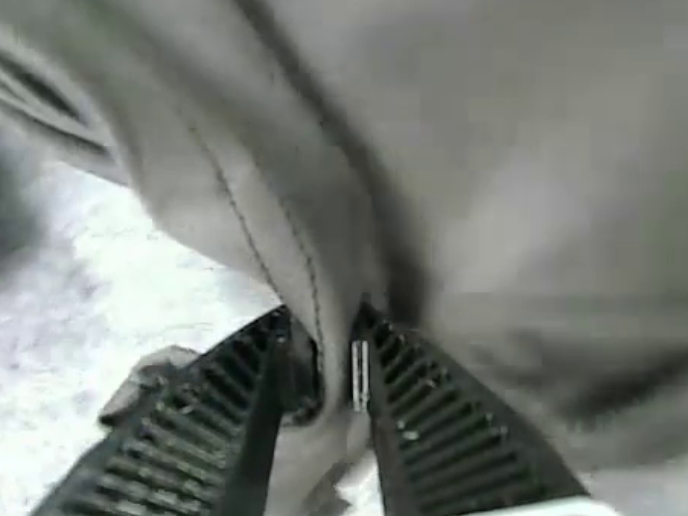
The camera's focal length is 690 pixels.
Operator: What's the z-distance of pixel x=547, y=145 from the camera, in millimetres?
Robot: about 156 mm
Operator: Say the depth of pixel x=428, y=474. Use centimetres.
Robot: about 9.0 cm
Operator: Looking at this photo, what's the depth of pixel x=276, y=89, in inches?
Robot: about 6.1 in
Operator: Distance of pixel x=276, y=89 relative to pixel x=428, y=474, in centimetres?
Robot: about 9.7 cm
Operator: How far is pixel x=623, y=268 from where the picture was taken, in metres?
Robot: about 0.162 m
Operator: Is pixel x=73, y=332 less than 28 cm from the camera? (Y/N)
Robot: Y
